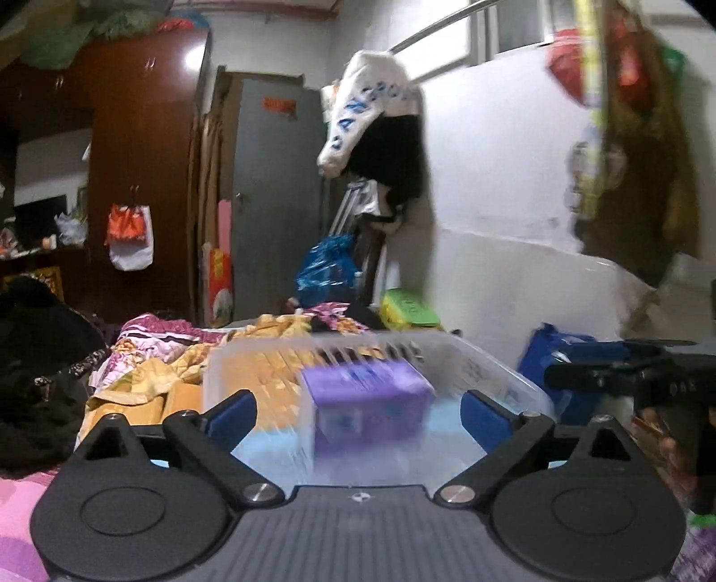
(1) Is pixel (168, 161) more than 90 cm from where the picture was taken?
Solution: Yes.
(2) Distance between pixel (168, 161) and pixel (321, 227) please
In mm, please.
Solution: 1380 mm.
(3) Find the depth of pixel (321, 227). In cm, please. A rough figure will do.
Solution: 275 cm.
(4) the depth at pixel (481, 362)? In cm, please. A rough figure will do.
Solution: 35 cm.
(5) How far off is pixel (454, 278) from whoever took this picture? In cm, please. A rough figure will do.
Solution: 124 cm.
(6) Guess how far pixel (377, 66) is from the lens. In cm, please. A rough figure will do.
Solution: 111 cm.
